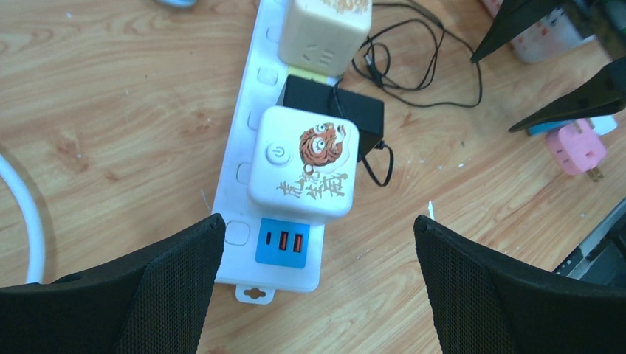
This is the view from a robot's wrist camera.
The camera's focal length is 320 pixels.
<question>camera frame: the location of the white power strip at (x=242, y=272) relative to the beige cube plug at (x=327, y=25), as left/right, up/down, forward/back distances?</question>
<answer>left: 5.4 centimeters; down: 16.4 centimeters; back: 1.5 centimeters</answer>
<question>How should the beige cube plug at (x=327, y=25) be displaced, using the camera's left/right, up/down and forward/back directions, so that it sits where the black adapter at (x=307, y=96) is?</question>
<answer>left: 1.3 centimeters; down: 5.2 centimeters; back: 1.2 centimeters</answer>
